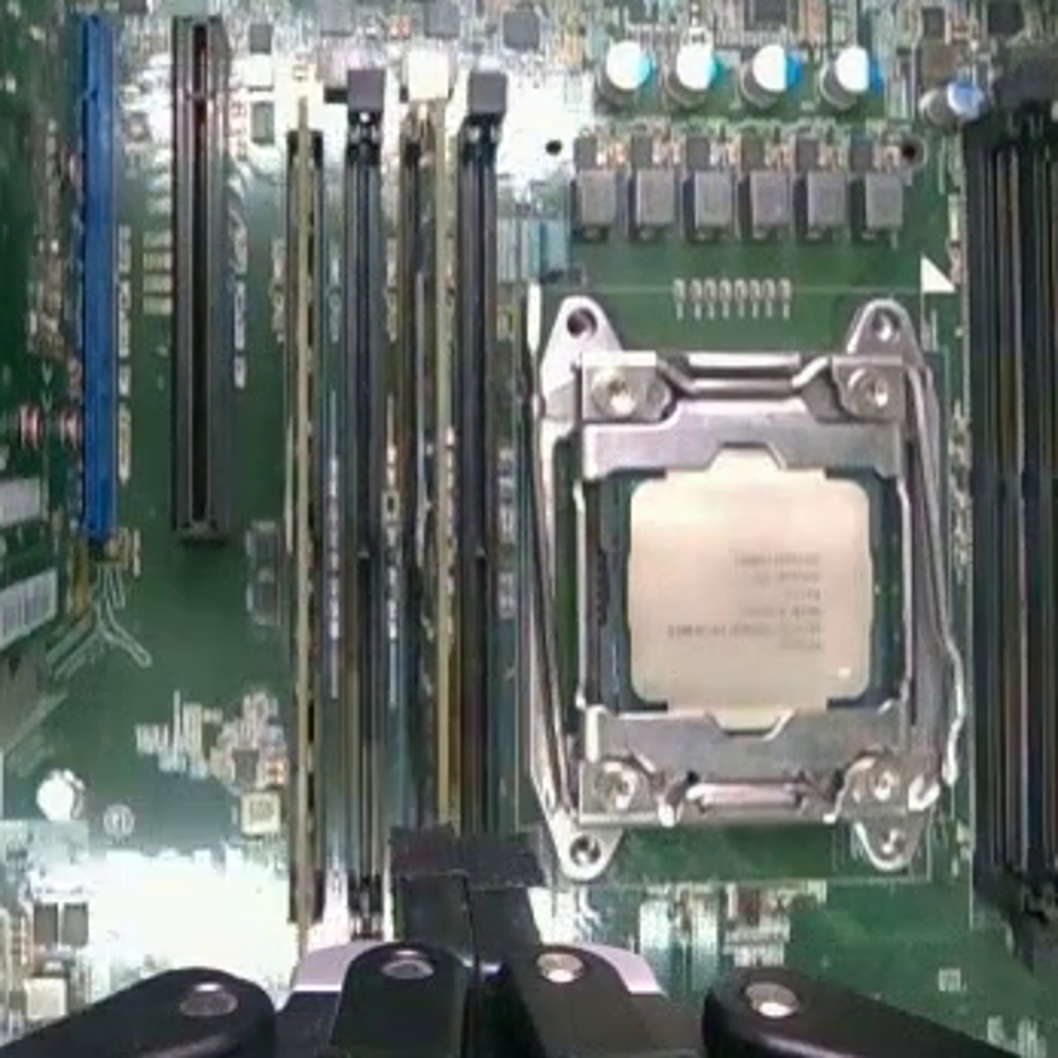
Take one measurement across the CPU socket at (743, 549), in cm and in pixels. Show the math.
True span ≈ 8.2 cm
Opposite edges: (743, 355), (743, 821)
Apparent span = 821 - 355 = 466 px
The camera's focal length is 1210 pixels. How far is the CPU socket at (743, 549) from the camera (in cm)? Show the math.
Distance = focal length * true span / apparent span = 1210 * 8.2 / 466 = 21.3 cm
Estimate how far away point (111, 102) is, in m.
0.214
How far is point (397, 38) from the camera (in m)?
0.218
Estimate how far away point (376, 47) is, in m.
0.218
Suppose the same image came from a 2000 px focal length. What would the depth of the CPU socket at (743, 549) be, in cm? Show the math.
Distance = focal length * true span / apparent span = 2000 * 8.2 / 466 = 35.2 cm
